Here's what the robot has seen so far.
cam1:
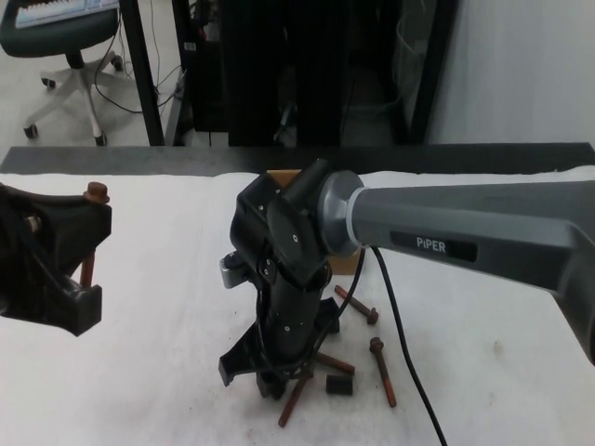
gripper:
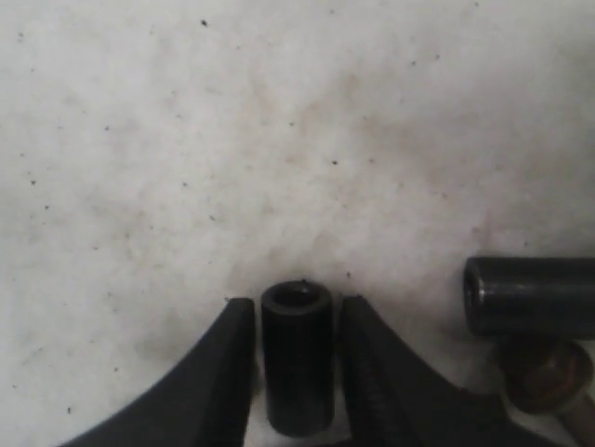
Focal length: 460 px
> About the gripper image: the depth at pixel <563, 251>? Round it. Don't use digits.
Eleven centimetres.
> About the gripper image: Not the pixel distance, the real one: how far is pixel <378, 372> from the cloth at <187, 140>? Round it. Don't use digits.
Seven centimetres.
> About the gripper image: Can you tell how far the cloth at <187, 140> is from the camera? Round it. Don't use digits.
Eleven centimetres.
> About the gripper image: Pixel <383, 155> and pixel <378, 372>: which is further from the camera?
Pixel <383, 155>.
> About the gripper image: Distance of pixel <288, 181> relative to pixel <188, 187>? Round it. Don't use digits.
Three centimetres.
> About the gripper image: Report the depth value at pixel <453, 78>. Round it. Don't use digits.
Ten centimetres.
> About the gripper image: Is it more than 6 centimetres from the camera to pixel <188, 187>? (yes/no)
Yes.
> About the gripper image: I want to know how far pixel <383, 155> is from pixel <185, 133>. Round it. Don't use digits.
Five centimetres.
